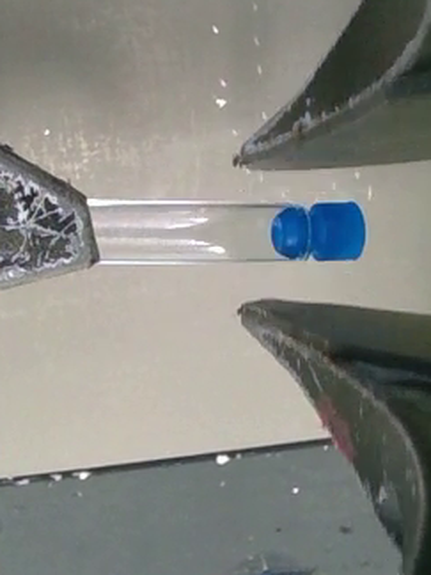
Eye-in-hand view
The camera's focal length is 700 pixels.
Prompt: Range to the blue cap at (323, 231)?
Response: Around 136 millimetres.

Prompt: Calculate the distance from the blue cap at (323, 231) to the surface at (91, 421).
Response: Estimated: 153 millimetres.

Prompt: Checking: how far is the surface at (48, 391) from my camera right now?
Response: The surface at (48, 391) sits about 252 millimetres away.

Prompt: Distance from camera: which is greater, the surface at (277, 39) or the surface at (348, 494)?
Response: The surface at (348, 494) is further.

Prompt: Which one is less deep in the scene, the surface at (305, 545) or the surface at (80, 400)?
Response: The surface at (80, 400) sits closer.

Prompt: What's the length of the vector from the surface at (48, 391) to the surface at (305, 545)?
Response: roughly 124 millimetres

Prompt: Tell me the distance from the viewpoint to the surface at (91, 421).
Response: Close to 260 millimetres.

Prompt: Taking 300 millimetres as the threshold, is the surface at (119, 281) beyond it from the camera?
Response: no

